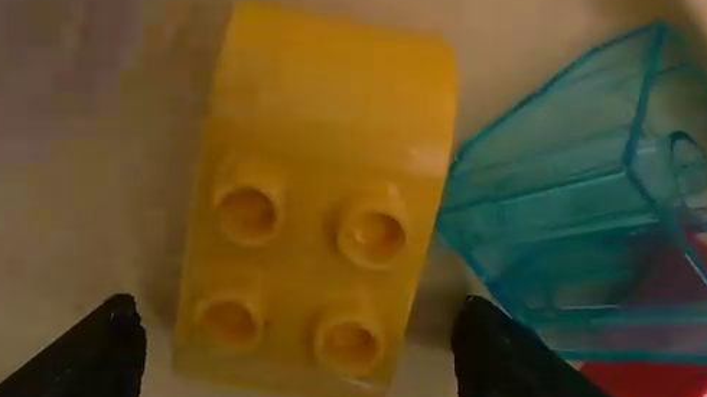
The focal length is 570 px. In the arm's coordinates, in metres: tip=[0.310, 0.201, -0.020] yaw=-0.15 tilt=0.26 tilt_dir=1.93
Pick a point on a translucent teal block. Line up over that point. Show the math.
Translucent teal block: pixel (585, 205)
Where the gripper would land: (296, 327)
Offset right in the picture ≈ 0.043 m
Offset up in the picture ≈ 0.025 m
Picture right, in the arm's axes = (cos(yaw), sin(yaw)) = (cos(-0.15), sin(-0.15)) = (0.989, -0.149)
Picture up, in the arm's axes = (-sin(yaw), cos(yaw)) = (0.149, 0.989)
Move = offset right · picture right + offset up · picture up = 0.043 · (0.989, -0.149) + 0.025 · (0.149, 0.989) = (0.046, 0.018) m
Goal = tip + move = (0.310, 0.201) + (0.046, 0.018) = (0.356, 0.219) m
Length of the move = √(0.046² + 0.018²) = 0.049 m
Lined up before moving (within 0.02 m)? 0.049 ≥ 0.02, so no
